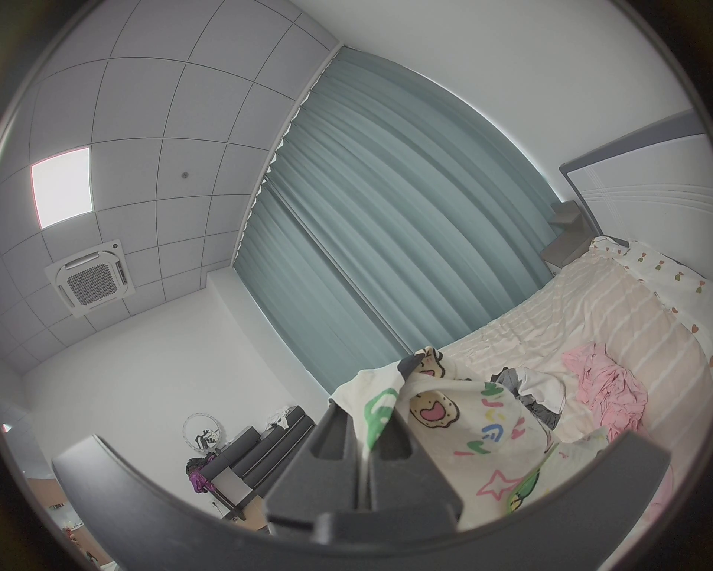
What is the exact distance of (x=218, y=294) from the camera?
2555mm

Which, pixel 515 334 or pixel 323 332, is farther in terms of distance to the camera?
pixel 323 332

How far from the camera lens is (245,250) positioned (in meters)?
2.590

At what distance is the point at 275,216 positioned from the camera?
81.27 inches

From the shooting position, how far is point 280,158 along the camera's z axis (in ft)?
5.852

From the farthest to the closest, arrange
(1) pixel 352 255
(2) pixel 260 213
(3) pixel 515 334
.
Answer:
1. (2) pixel 260 213
2. (1) pixel 352 255
3. (3) pixel 515 334

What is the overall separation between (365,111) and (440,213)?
1057 millimetres

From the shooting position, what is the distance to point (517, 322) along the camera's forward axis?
82.0 cm

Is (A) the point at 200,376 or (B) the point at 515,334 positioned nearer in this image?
(B) the point at 515,334

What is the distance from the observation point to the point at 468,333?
1.393 metres

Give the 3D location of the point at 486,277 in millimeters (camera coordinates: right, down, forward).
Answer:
(945, -55, 1223)

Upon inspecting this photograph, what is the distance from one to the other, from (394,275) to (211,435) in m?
2.858

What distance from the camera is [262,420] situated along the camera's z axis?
2096mm

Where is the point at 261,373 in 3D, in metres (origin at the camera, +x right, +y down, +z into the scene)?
(-1.353, 1.249, 2.435)

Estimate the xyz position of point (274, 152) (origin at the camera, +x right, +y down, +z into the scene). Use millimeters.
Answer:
(-912, -1488, 1791)

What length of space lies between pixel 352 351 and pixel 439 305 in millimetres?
1100

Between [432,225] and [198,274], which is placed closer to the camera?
[432,225]

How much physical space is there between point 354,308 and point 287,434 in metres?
1.875

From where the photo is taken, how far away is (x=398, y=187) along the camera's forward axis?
134.2cm

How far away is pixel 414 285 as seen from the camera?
4.975ft

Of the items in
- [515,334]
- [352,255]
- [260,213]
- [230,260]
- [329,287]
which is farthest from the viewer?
[230,260]

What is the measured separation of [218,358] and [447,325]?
9.461 feet

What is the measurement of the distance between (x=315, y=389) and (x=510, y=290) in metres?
2.676
